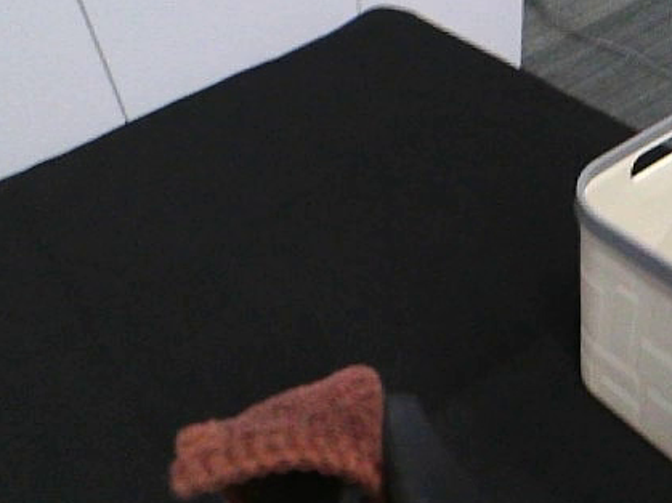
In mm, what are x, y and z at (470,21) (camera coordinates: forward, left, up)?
(1381, -236, 404)

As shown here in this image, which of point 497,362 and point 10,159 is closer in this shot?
point 497,362

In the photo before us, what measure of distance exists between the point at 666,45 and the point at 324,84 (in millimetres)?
1528

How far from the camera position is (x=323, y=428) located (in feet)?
0.313

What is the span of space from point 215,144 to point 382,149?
0.213 meters

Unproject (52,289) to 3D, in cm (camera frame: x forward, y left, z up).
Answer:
(84.6, 29.7, -3.9)

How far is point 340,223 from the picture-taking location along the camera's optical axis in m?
0.852

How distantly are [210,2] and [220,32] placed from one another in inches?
1.74

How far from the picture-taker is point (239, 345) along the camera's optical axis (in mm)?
749

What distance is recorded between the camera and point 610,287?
1.792 ft

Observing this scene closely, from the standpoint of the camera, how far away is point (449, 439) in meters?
0.640

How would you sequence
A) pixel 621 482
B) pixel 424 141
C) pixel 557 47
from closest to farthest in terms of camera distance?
pixel 621 482 < pixel 424 141 < pixel 557 47

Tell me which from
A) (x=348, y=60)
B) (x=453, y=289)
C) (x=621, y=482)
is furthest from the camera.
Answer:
(x=348, y=60)

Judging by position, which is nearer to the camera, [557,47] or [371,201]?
[371,201]

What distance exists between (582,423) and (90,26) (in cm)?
73.7

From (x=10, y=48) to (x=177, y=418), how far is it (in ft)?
1.699

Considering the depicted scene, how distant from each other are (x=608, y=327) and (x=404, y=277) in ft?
0.802

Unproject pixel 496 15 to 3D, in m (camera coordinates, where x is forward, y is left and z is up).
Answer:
(1.415, -0.289, 0.426)

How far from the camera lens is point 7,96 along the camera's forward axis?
3.200 feet

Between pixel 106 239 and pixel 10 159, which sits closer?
pixel 106 239

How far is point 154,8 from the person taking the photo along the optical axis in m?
1.018

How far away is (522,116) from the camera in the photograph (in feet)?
3.095

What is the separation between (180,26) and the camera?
105.0cm
